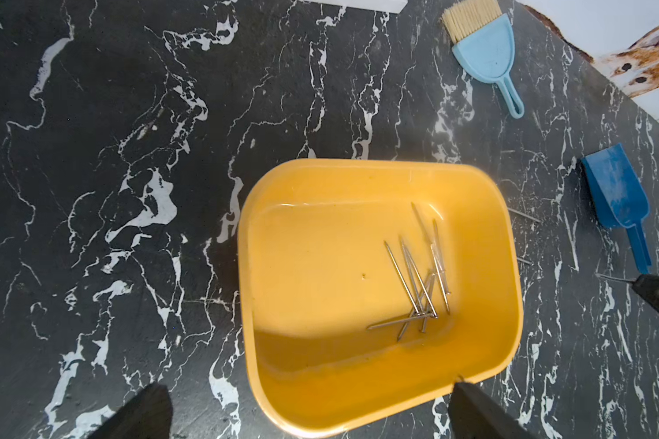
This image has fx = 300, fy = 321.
Prompt: How far forward, along the gripper's axis, is the blue dustpan at x=484, y=53 from the tips of the jaws?
[A] 20 centimeters
[B] 118 centimeters
[C] 36 centimeters
[D] 65 centimeters
Response: [C] 36 centimeters

Prompt: Before grasping the blue dustpan at x=484, y=53, what lateral and vertical alignment move is needed?
[A] 22 centimeters left, 11 centimeters down
[B] 22 centimeters right, 11 centimeters up
[C] 22 centimeters right, 11 centimeters down
[D] 22 centimeters left, 11 centimeters up
Response: [B] 22 centimeters right, 11 centimeters up

